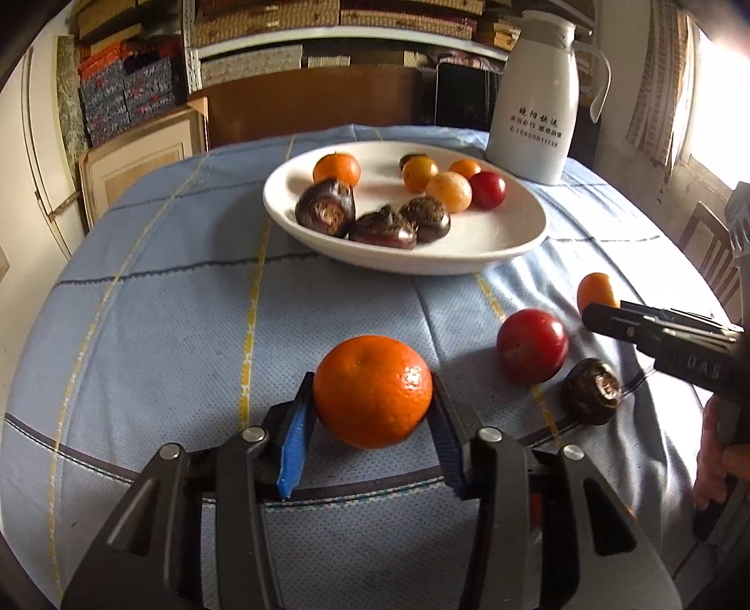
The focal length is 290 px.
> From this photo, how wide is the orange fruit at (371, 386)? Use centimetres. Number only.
4.1
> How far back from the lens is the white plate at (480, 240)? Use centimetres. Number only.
22.3
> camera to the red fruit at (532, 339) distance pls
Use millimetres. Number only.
129
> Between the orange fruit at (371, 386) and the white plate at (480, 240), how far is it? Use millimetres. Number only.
179
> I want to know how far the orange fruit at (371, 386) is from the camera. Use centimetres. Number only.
9.2
